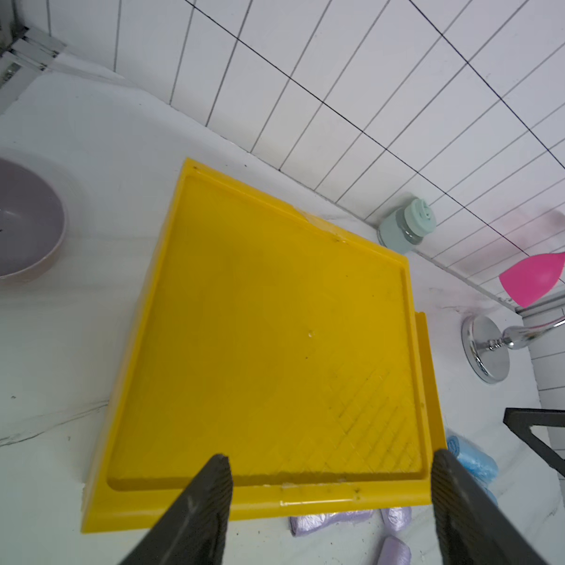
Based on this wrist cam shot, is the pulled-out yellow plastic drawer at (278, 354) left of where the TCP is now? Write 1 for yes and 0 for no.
1
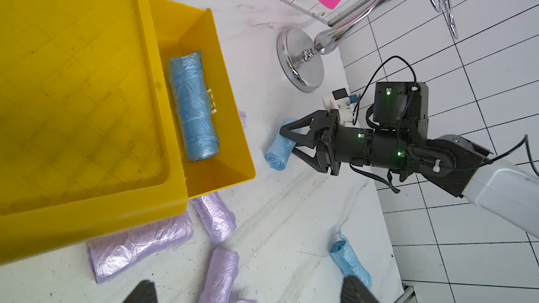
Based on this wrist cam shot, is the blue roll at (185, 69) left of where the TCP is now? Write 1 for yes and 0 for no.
1
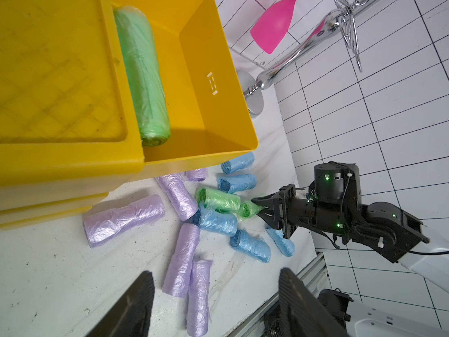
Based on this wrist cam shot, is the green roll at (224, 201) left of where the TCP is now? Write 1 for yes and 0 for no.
0
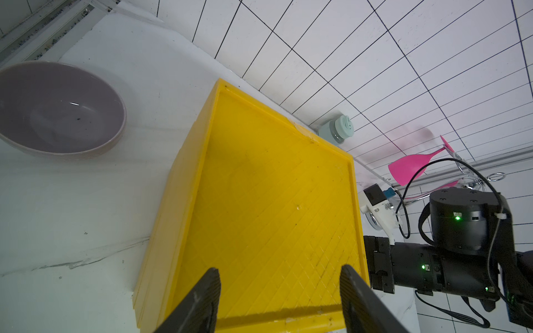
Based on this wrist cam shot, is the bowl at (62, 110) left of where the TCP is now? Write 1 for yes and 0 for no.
1
